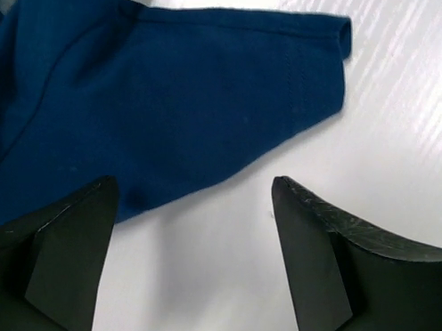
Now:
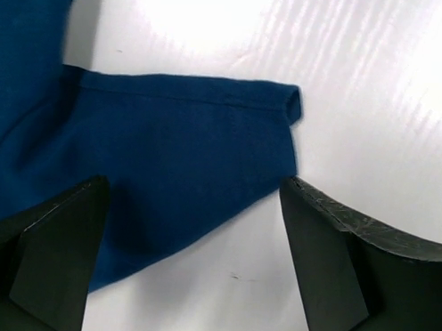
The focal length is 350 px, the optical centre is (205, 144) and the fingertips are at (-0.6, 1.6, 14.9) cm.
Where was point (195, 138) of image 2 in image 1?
[247, 67]
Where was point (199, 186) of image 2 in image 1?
[245, 116]
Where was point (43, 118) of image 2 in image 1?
[103, 40]
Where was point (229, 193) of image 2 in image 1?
[275, 124]
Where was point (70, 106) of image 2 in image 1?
[129, 34]
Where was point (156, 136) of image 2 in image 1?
[209, 65]
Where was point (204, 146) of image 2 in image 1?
[255, 75]
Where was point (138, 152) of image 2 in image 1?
[190, 79]
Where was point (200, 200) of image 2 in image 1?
[247, 129]
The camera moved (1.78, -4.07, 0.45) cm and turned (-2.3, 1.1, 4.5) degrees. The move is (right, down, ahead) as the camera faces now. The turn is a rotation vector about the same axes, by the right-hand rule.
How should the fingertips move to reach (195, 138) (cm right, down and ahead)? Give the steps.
Same point in image 1: (247, 67)
Lens distortion: small
Without the rotation = (247, 67) rotated by (2.3, -1.1, -4.5) degrees = (234, 49)
Disparity in y = 49 - 138 = -89 px
Pixels from centre = 49 - 144 = -95 px
Depth = (focal length · move down - pixels from centre · move ahead) / disparity = (350 · (-4.07) - (-95) · 0.45) / (-89) = (-1424.5 - (-42.75)) / (-89) = -1381.75 / (-89) = 15.5 cm
Right of the camera = (x - centre x) · depth / focal length = (195 - 205) · 15.5 / 350 = -0.4 cm
Down from the camera = (y - centre y) · depth / focal length = (138 - 144) · 15.5 / 350 = -0.3 cm
Offset = (right, down, depth) - fingertips = (-0.4, -0.3, 15.5) - (-0.6, 1.6, 14.9) = (0.2, -1.9, 0.6) cm
Would closing now pinch that exact spot? no
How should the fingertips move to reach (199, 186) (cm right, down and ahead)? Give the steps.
Same point in image 1: (245, 116)
Lens distortion: small
Without the rotation = (245, 116) rotated by (2.3, -1.1, -4.5) degrees = (235, 99)
Disparity in y = 99 - 186 = -87 px
Pixels from centre = 99 - 144 = -45 px
Depth = (focal length · move down - pixels from centre · move ahead) / disparity = (350 · (-4.07) - (-45) · 0.45) / (-87) = (-1424.5 - (-20.25)) / (-87) = -1404.25 / (-87) = 16.1 cm
Right of the camera = (x - centre x) · depth / focal length = (199 - 205) · 16.1 / 350 = -0.3 cm
Down from the camera = (y - centre y) · depth / focal length = (186 - 144) · 16.1 / 350 = 1.9 cm
Offset = (right, down, depth) - fingertips = (-0.3, 1.9, 16.1) - (-0.6, 1.6, 14.9) = (0.3, 0.3, 1.2) cm
Would closing now pinch that exact spot? maybe
